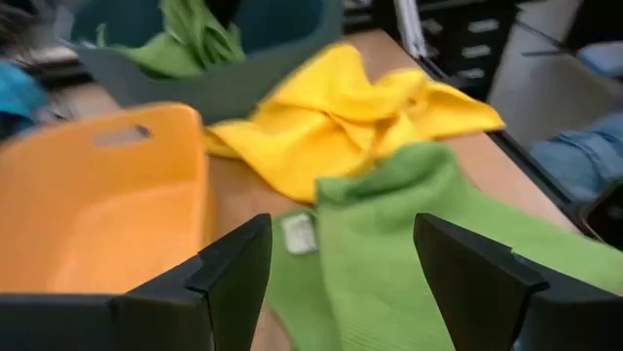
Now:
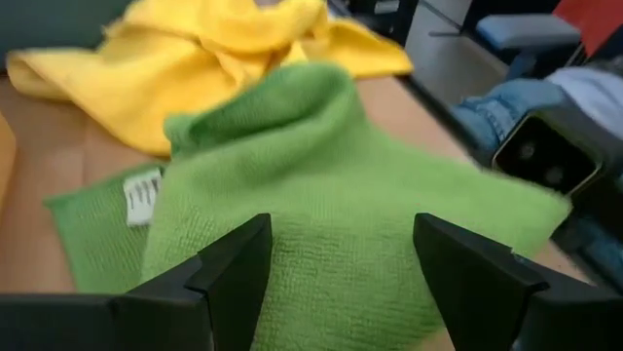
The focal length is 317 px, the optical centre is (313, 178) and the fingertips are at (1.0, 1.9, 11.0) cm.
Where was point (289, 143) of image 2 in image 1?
[409, 206]
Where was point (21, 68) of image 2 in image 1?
[211, 137]
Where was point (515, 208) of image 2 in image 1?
[595, 264]
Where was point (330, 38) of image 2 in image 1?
[428, 101]
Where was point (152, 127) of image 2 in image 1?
[298, 180]
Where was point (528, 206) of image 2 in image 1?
[607, 263]
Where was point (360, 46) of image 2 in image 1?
[455, 105]
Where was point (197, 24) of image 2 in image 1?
[326, 101]
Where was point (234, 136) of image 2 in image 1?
[367, 195]
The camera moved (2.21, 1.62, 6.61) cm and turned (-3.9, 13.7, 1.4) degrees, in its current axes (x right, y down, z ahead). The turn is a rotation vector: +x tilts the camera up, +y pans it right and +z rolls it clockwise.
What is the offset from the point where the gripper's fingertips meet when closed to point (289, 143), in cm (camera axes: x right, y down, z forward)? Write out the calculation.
Same point in image 1: (409, 206)
Lens distortion: small
With the camera's turn undone = (409, 206) rotated by (3.9, -13.7, -1.4) degrees = (331, 182)
Disparity in x = 331 - 289 = 42 px
Pixels from centre = 331 - 313 = 18 px
Depth = (focal length · move right - pixels from centre · move ahead) / disparity = (317 · 2.21 - 18 · 6.61) / 42 = (700.57 - 118.98) / 42 = 581.59 / 42 = 13.8 cm
Right of the camera = (x - centre x) · depth / focal length = (289 - 313) · 13.8 / 317 = -1.0 cm
Down from the camera = (y - centre y) · depth / focal length = (143 - 178) · 13.8 / 317 = -1.5 cm
From the fingertips = (right, down, depth) - fingertips = (-1.0, -1.5, 13.8) - (1.0, 1.9, 11.0) = (-2.0, -3.4, 2.8) cm
Would the fingertips close on that exact spot? no
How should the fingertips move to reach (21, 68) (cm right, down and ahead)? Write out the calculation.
Same point in image 1: (211, 137)
Lens distortion: small
With the camera's turn undone = (211, 137) rotated by (3.9, -13.7, -1.4) degrees = (115, 112)
Disparity in x = 115 - 21 = 94 px
Pixels from centre = 115 - 313 = -198 px
Depth = (focal length · move right - pixels from centre · move ahead) / disparity = (317 · 2.21 - (-198) · 6.61) / 94 = (700.57 - (-1308.78)) / 94 = 2009.35 / 94 = 21.4 cm
Right of the camera ≈ -20.0 cm
Down from the camera ≈ -7.5 cm
From the fingertips = (right, down, depth) - fingertips = (-20.0, -7.5, 21.4) - (1.0, 1.9, 11.0) = (-21.0, -9.4, 10.4) cm
Would the fingertips close on that exact spot? no
